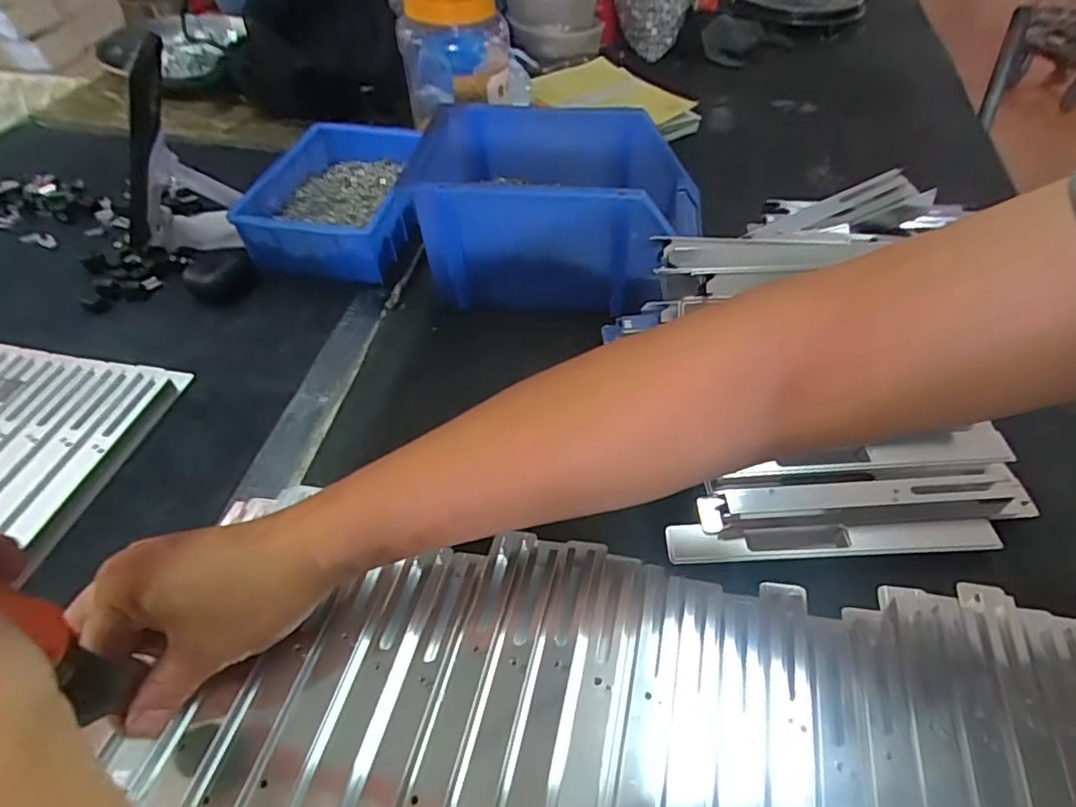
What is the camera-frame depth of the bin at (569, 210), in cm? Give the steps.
Edge pixels: (414, 210), (701, 210)
Physical size across the view ≈ 25.9 cm
Apparent size = 701 − 414 = 287 px
Focal length ≈ 580 px
Distance from the camera = focal length × physical size ÷ apparent size = 580 × 25.9 ÷ 287 = 52.3 cm
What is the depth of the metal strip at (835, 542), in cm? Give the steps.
Edge pixels: (665, 546), (1001, 539)
Physical size across the view ≈ 21.8 cm
Apparent size = √((1001 − 665)² + (546 − 539)²) = 336 px
Distance from the camera = focal length × physical size ÷ apparent size = 580 × 21.8 ÷ 336 = 37.6 cm
